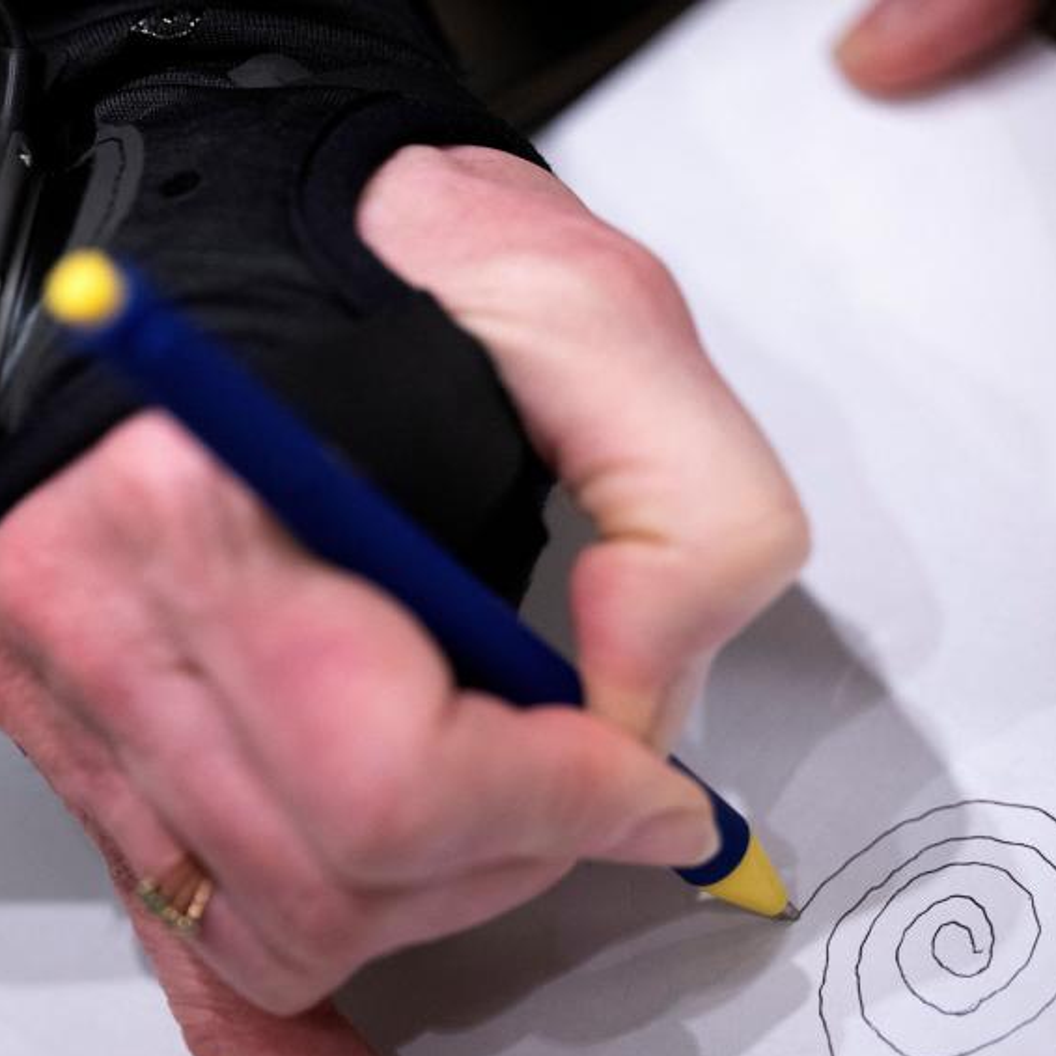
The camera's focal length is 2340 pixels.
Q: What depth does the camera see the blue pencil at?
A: 28.4 cm.
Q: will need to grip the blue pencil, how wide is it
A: 1.0 cm.
